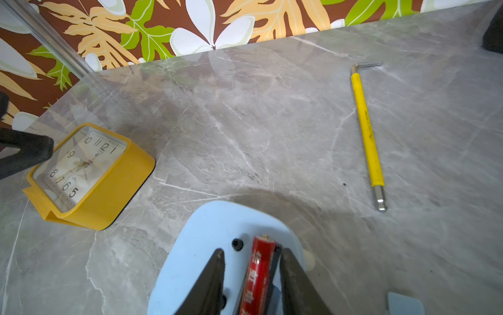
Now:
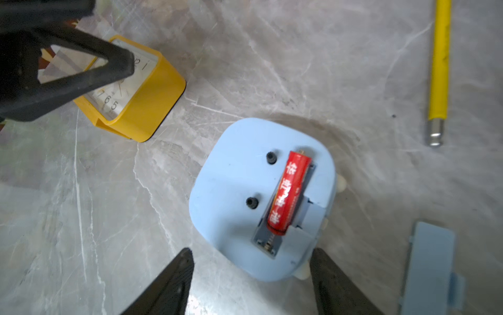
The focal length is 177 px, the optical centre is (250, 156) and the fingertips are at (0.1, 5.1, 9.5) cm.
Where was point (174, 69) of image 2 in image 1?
[143, 151]
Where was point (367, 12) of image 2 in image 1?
[308, 100]
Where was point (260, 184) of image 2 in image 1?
[226, 277]
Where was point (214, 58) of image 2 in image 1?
[184, 138]
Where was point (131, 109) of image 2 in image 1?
[92, 197]
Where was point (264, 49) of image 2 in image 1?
[229, 129]
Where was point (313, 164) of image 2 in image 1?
[279, 246]
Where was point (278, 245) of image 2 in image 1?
out of view
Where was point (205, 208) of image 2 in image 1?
[166, 314]
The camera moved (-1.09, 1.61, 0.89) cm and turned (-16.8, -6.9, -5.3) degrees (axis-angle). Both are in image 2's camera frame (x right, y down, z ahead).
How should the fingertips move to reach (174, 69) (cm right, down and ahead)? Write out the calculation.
In image 1: (143, 151)
Lens distortion: small, but non-square pixels can throw off triangulation
Estimated depth ≈ 21.6 cm
Right of the camera ≈ -9.3 cm
Down from the camera ≈ -9.9 cm
Offset = (right, down, depth) - fingertips = (-9.3, -9.9, 21.6) - (0.1, 5.1, 9.5) = (-9.4, -15.0, 12.1) cm
If I closed now, would that point be between the fingertips? no
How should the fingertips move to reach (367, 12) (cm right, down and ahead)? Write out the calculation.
In image 1: (308, 100)
Lens distortion: small, but non-square pixels can throw off triangulation
Estimated depth ≈ 17.9 cm
Right of the camera ≈ 11.9 cm
Down from the camera ≈ -13.6 cm
Offset = (right, down, depth) - fingertips = (11.9, -13.6, 17.9) - (0.1, 5.1, 9.5) = (11.8, -18.7, 8.4) cm
If I closed now, would that point be between the fingertips? no
